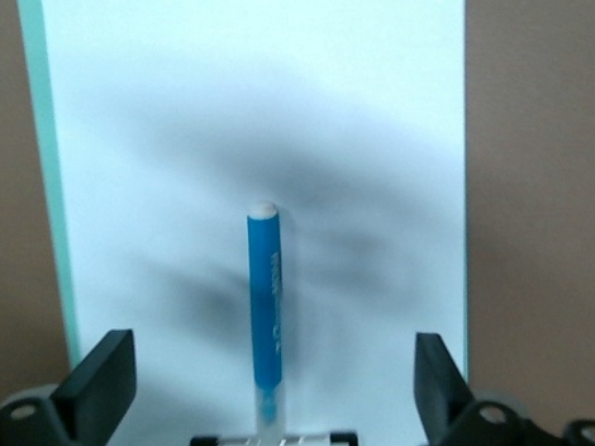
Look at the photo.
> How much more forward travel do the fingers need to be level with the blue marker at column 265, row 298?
The blue marker at column 265, row 298: 3.4 inches.
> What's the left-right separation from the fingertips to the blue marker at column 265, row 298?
My estimate is 0.5 inches left.
